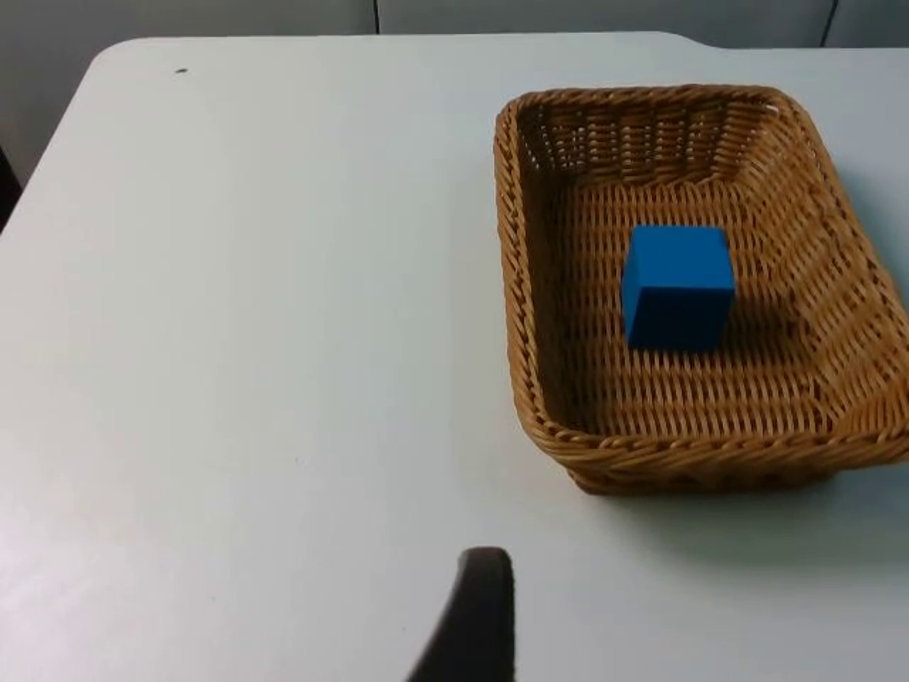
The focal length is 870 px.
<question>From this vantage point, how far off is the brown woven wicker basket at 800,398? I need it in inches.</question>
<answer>18.8 in</answer>
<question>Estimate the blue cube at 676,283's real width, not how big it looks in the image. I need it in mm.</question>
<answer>63 mm</answer>
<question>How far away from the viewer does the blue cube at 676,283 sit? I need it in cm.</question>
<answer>46.4 cm</answer>
